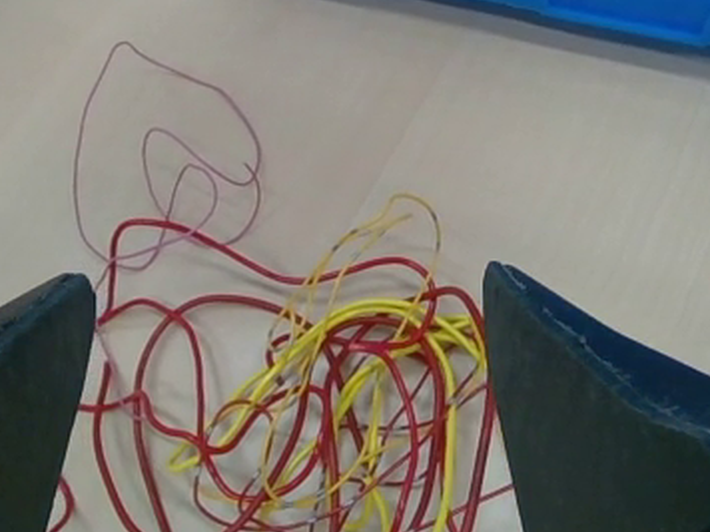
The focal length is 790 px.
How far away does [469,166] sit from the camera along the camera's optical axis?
1.152 ft

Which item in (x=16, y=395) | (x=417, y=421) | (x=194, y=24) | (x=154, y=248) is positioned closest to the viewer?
(x=16, y=395)

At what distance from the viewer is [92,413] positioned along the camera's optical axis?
1.115ft

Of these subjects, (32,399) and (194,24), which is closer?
(32,399)

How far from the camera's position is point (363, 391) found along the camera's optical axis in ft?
1.052

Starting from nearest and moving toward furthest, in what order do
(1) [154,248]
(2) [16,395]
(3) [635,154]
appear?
(2) [16,395], (3) [635,154], (1) [154,248]

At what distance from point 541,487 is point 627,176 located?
0.800ft

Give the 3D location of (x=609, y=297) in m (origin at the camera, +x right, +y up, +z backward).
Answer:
(0.099, -0.012, -0.317)

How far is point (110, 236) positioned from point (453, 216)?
16.3cm

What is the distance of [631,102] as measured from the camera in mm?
348

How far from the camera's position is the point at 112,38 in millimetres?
425

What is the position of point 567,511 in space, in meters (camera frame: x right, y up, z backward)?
(0.027, -0.031, -0.106)

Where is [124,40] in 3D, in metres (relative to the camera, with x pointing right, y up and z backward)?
(-0.128, 0.125, -0.422)

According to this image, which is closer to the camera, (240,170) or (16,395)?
(16,395)

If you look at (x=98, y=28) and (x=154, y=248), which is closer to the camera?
(x=154, y=248)

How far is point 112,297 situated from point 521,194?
0.189 metres

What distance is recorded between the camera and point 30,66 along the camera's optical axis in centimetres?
42.9

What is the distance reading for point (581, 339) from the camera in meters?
0.107

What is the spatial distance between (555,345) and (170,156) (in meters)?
0.308

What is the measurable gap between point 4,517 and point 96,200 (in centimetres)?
29.5

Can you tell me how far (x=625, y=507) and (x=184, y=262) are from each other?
0.295 metres

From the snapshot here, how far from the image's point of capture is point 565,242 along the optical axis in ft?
1.079

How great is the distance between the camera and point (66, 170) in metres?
0.395
